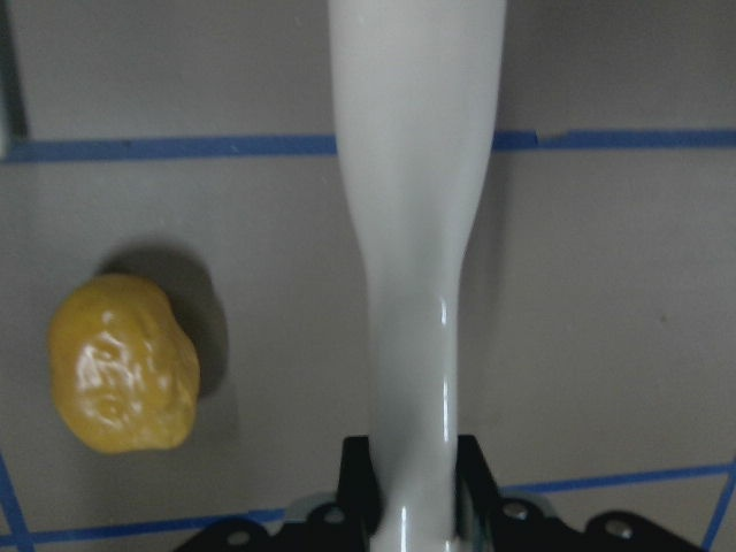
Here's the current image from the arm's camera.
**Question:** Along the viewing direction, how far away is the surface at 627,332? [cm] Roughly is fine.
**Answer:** Looks like 32 cm.

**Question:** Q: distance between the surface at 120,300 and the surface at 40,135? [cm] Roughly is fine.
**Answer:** Approximately 8 cm.

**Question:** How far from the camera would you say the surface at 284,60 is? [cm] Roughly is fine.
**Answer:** Close to 23 cm.

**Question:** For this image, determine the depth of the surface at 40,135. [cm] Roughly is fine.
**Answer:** The depth is 23 cm.

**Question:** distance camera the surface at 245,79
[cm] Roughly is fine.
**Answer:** Approximately 23 cm.

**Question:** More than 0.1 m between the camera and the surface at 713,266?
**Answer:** yes

